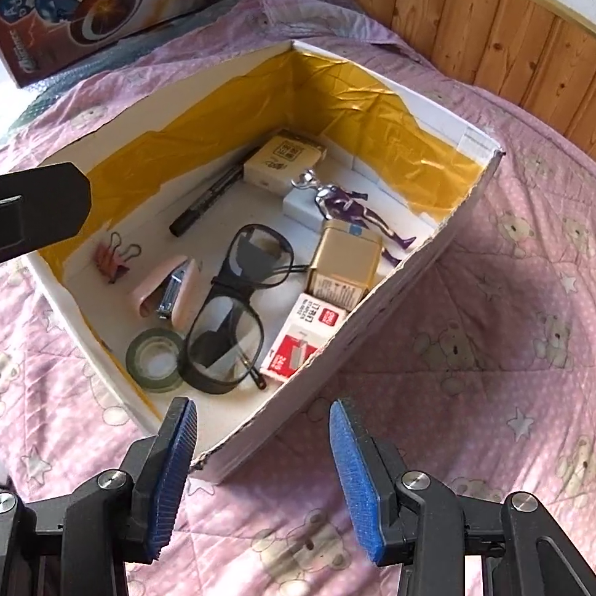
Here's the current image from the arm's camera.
Suppose the tape roll @ [152, 352] and the purple figurine @ [337, 202] swapped positions. From the camera's view, which side of the tape roll @ [152, 352] would the purple figurine @ [337, 202] sit on, left or right?
left

Does a band rising from the image's bottom edge touch the tape roll @ [152, 352] before it touches the purple figurine @ [337, 202]?
yes

If the tape roll @ [152, 352] tows the purple figurine @ [337, 202] behind it, which way is the pair heading in the image, left or right?
left

If I poke the box @ [392, 144] on its left side, will it slide toward the centre of the photo?
no

Between the box @ [392, 144] and the image centre, which has the larger pixel x-coordinate, the centre or the object?
the object

